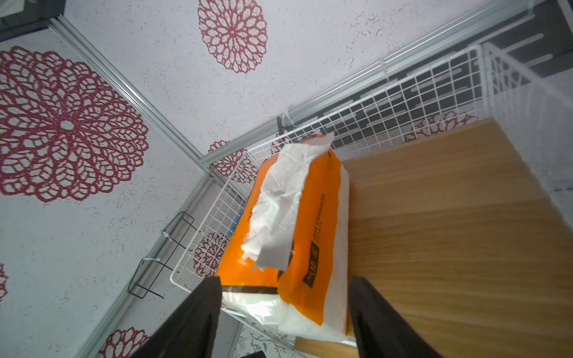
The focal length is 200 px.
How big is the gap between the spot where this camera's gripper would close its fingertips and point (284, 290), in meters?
0.028

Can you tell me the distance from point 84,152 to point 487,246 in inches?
31.49

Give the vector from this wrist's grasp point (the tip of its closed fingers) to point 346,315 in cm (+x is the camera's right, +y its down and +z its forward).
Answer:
(4.8, 5.0, 6.0)

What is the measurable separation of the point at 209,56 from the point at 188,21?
7.6 centimetres

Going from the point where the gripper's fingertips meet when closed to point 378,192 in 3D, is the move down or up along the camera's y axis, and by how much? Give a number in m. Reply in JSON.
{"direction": "up", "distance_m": 0.034}

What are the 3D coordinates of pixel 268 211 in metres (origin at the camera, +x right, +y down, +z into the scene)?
(-0.013, 0.026, 0.158)

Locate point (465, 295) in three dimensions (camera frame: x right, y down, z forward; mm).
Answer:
(112, 70, 124)

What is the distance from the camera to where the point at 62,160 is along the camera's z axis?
508mm

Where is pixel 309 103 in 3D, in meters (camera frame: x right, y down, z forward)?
(0.062, -0.166, 0.494)

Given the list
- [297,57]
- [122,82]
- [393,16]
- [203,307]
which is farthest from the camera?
[122,82]

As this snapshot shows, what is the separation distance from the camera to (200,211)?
75.3 centimetres

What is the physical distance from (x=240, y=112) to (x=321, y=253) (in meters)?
0.530

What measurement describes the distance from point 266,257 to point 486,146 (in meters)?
0.212

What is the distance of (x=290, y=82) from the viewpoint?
1.633 ft

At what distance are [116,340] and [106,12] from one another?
0.785 meters

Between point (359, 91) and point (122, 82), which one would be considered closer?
point (359, 91)

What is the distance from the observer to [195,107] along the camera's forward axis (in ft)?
2.084

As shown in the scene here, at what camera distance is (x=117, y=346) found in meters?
0.515

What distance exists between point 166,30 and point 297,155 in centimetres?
53.5

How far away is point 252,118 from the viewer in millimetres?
604

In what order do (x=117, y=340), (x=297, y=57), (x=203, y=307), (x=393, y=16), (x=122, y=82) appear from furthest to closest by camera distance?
(x=122, y=82) → (x=117, y=340) → (x=297, y=57) → (x=393, y=16) → (x=203, y=307)

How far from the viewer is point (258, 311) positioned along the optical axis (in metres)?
0.127

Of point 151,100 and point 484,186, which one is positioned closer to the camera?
point 484,186

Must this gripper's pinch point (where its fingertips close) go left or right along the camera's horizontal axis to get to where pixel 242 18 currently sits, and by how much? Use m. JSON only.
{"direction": "left", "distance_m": 0.090}

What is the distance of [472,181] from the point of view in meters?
0.166

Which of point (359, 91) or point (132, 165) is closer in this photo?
point (359, 91)

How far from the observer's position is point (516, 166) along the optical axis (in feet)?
0.503
